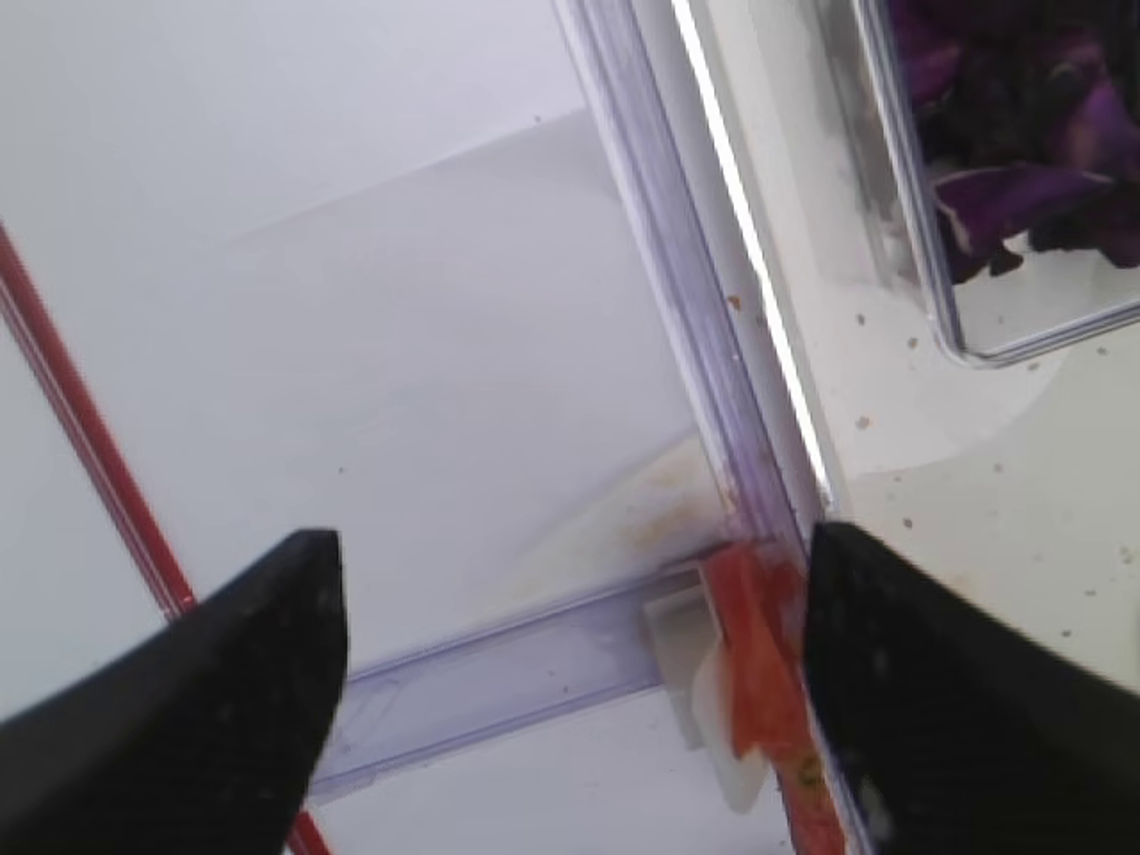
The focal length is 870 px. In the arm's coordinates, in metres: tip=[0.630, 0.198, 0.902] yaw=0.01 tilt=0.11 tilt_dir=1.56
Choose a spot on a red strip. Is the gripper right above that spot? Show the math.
Red strip: at (22, 307)
Spot straight below the gripper: (571, 375)
Gap right in the picture ≈ -0.144 m
Gap up in the picture ≈ 0.019 m
Picture right, in the arm's axes = (cos(yaw), sin(yaw)) = (cos(0.01), sin(0.01)) = (1.000, 0.010)
Picture up, in the arm's axes = (-sin(yaw), cos(yaw)) = (-0.010, 1.000)
Move = gap right × picture right + gap up × picture up = -0.144 × (1.000, 0.010) + 0.019 × (-0.010, 1.000) = (-0.144, 0.018) m
Goal = tip + move = (0.630, 0.198) + (-0.144, 0.018) = (0.486, 0.216) m
Distance to move = √((-0.144)² + 0.018²) = 0.145 m
Lined up (within 0.02 m)? 0.145 ≥ 0.02, so no
